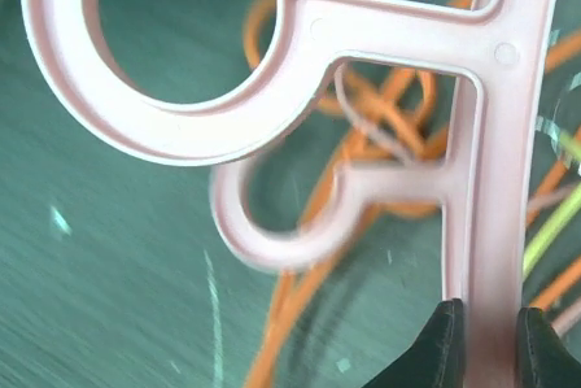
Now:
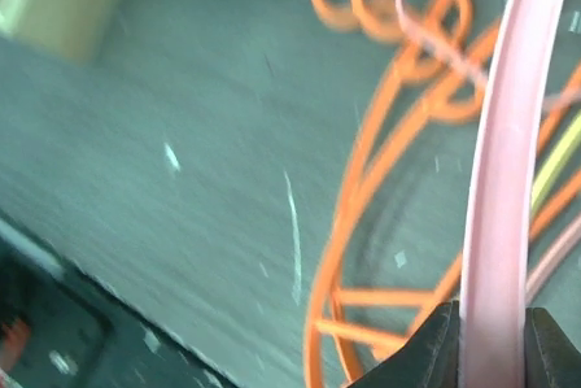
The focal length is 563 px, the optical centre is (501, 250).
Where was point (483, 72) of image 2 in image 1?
[440, 162]
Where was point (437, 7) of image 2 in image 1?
[395, 84]
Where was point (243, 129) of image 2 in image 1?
[154, 195]
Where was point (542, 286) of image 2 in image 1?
out of view
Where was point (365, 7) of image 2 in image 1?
hidden
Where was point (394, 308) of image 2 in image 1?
out of view
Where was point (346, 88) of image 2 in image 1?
[284, 160]
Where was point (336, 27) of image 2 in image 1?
hidden
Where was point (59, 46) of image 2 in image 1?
out of view
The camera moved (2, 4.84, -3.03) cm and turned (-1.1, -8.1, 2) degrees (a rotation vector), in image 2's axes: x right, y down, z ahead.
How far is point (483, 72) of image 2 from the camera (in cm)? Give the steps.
Match in image 1: (440, 162)
Lens distortion: small
Without the rotation = (440, 162) rotated by (1.1, 8.1, -2) degrees = (517, 152)
Parallax in y = 152 - 72 = 80 px
Pixels from centre = 152 - 250 = -98 px
Depth = (focal length · move down - pixels from centre · move ahead) / parallax = (563 · 4.84 - (-98) · (-3.03)) / 80 = (2724.92 - 296.94) / 80 = 2427.98 / 80 = 30.3 cm
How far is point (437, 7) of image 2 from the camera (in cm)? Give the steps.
Match in image 1: (395, 84)
Lens distortion: small
Without the rotation = (395, 84) rotated by (1.1, 8.1, -2) degrees = (470, 78)
Parallax in y = 78 - 7 = 71 px
Pixels from centre = 78 - 250 = -172 px
Depth = (focal length · move down - pixels from centre · move ahead) / parallax = (563 · 4.84 - (-172) · (-3.03)) / 71 = (2724.92 - 521.16) / 71 = 2203.76 / 71 = 31.0 cm
